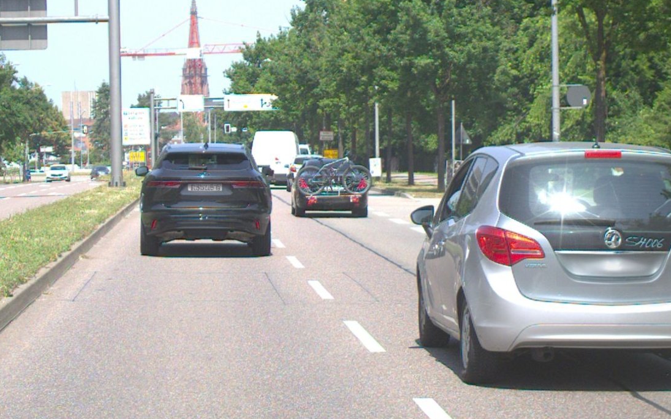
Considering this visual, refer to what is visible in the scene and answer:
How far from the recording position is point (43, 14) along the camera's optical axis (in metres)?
72.3

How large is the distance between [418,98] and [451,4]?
206 inches

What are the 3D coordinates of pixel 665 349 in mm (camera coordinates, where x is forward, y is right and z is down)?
(12624, 1960, 828)

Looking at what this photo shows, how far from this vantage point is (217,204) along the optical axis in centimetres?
2955

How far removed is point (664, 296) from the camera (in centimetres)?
1269

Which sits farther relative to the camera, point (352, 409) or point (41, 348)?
point (41, 348)

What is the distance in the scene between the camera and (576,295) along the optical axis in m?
12.7

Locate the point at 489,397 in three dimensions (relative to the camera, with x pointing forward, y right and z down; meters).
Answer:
(13.11, 0.96, 1.16)

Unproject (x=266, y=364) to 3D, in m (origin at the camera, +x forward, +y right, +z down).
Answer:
(14.99, -0.49, 1.10)

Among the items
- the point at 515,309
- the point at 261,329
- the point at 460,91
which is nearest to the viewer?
the point at 515,309

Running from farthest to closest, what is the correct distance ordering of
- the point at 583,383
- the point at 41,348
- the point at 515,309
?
the point at 41,348 > the point at 583,383 > the point at 515,309

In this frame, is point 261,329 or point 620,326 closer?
point 620,326

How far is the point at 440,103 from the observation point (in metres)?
77.3

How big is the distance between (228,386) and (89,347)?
282 centimetres

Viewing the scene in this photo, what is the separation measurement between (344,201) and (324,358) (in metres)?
33.7

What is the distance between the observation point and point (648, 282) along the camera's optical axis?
41.8ft

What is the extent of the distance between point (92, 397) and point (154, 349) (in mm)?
3097

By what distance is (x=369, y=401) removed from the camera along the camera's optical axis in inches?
512

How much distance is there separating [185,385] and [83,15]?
5970 cm

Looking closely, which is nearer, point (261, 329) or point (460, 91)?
point (261, 329)

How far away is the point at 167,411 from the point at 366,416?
46.0 inches

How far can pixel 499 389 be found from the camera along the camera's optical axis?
13.1 m

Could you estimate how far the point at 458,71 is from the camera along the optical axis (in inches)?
3043
